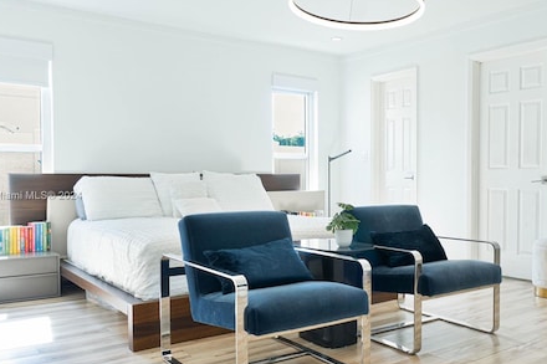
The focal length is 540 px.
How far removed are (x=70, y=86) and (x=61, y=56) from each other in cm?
28

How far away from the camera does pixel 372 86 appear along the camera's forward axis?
660 cm

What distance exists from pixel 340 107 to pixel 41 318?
4.45 metres

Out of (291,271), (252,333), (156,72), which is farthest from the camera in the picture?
(156,72)

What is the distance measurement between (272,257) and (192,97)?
11.3 ft

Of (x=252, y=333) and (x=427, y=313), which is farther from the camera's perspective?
(x=427, y=313)

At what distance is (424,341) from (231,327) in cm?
144

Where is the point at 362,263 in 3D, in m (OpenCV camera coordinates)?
(0.47, 0.43, 2.78)

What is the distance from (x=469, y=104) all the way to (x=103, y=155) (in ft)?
12.0

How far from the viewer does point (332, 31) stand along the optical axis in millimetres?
5855

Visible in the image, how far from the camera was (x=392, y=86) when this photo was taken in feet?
21.3

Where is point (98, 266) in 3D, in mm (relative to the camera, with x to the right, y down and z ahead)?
(-1227, 601, 3931)

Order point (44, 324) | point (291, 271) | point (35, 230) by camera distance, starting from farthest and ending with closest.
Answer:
point (35, 230) → point (44, 324) → point (291, 271)

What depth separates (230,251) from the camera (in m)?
2.79

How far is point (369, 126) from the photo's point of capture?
662 cm

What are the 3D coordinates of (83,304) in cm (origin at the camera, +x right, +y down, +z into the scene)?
(-146, 95, 430)

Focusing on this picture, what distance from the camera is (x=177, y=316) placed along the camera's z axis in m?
3.25

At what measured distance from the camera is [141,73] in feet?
18.3

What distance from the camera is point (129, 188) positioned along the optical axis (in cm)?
493

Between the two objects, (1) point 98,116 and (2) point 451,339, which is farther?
(1) point 98,116

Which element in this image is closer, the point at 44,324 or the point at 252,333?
the point at 252,333

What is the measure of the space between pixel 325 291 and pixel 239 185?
116 inches

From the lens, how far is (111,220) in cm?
461
